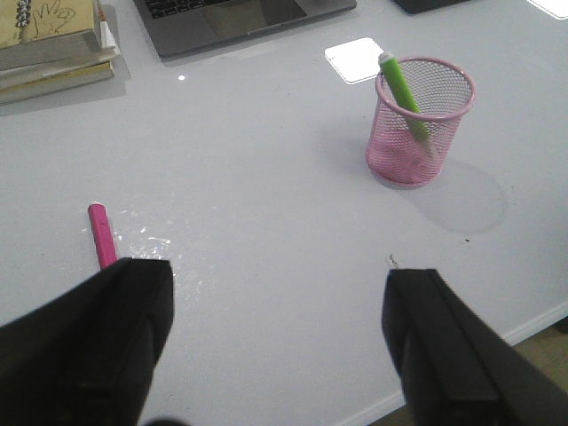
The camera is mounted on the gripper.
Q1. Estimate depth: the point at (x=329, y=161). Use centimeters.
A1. 47.5 cm

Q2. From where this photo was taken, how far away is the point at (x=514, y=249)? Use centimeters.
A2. 40.6 cm

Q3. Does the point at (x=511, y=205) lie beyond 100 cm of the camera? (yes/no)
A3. no

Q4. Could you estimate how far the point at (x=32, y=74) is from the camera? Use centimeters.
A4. 53.3 cm

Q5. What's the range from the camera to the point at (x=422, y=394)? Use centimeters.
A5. 8.1 cm

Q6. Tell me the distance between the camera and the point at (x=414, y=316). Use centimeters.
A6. 9.0 cm

